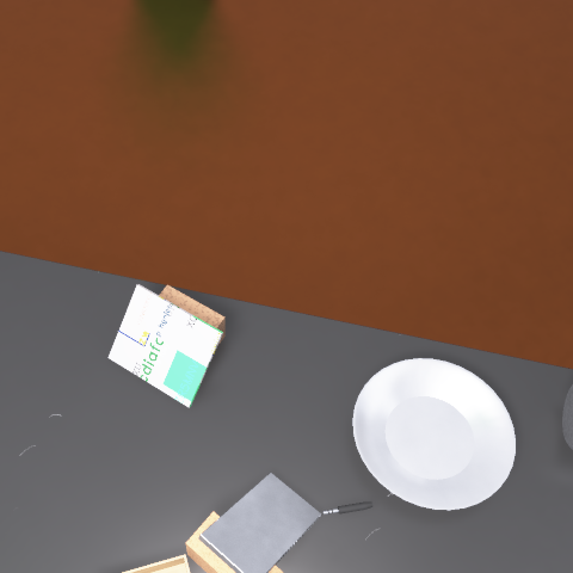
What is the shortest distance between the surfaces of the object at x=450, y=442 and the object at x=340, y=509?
approximately 0.020 meters
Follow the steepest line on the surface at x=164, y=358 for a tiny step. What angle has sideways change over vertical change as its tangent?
approximately 44 degrees
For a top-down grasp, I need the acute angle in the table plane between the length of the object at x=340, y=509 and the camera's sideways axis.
approximately 12 degrees
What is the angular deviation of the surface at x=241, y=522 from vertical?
approximately 59 degrees
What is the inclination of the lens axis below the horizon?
approximately 57 degrees
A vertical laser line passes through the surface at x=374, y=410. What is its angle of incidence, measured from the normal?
approximately 29 degrees
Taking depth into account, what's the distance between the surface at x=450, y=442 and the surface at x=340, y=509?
approximately 0.124 meters
